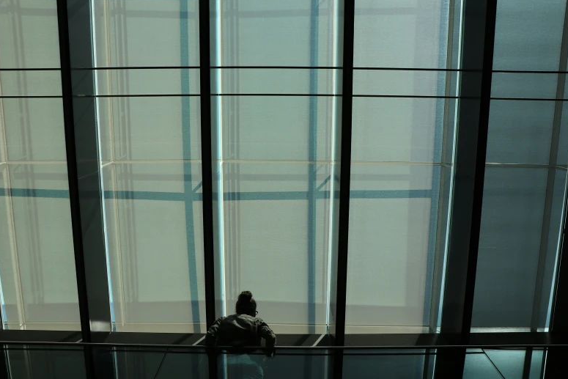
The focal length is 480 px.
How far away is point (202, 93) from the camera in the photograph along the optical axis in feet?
26.9

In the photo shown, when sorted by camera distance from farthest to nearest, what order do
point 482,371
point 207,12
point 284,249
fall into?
point 284,249 → point 207,12 → point 482,371

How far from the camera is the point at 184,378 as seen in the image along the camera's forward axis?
624 centimetres

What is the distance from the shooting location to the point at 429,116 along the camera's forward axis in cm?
908

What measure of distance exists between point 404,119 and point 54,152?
6.64 meters

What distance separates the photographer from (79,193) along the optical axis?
8.49 meters

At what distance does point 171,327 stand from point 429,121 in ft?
21.5

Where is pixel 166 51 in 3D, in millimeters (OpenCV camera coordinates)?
(-2183, -2549, 8915)

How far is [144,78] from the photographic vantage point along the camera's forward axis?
8.95m

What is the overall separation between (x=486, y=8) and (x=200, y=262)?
6850 millimetres

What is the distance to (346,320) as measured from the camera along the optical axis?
389 inches

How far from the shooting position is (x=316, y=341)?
32.0ft

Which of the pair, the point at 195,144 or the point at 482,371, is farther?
the point at 195,144

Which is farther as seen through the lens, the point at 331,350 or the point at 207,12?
the point at 207,12

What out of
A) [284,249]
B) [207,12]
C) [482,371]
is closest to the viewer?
[482,371]

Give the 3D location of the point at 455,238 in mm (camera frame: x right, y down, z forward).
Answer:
(3245, 929, 9113)

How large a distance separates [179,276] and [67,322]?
255cm

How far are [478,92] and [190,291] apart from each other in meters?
6.55

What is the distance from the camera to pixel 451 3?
8.81 m

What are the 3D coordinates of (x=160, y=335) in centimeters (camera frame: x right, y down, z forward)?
(-250, 296, 978)

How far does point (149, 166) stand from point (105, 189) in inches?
38.7

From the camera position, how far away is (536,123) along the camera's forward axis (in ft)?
29.2
